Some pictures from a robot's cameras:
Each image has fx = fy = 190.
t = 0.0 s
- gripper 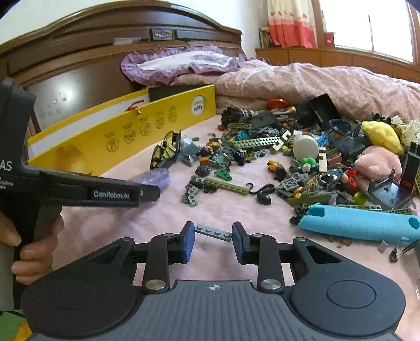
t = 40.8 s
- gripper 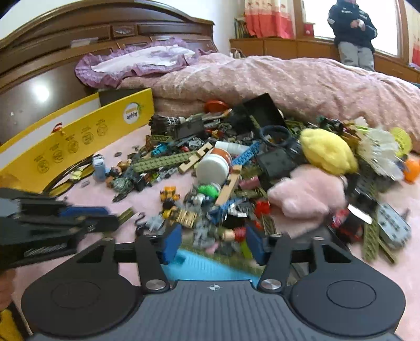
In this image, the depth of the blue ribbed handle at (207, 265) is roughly 5.8 in.
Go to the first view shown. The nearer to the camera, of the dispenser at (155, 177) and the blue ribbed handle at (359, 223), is the blue ribbed handle.
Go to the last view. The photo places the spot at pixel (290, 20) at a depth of 66.6 in.
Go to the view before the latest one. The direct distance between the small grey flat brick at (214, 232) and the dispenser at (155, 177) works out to 4.4 in.
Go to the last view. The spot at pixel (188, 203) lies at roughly 9.0 in from the camera.
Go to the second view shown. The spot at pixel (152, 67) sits 20.3 in from the camera.
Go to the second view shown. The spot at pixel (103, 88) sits 23.9 in from the camera.
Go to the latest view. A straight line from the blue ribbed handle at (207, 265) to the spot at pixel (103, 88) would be 29.5 in long.
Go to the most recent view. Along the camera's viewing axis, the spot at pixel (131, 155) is 13.5 in out.
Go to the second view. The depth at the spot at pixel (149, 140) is 14.2 in.
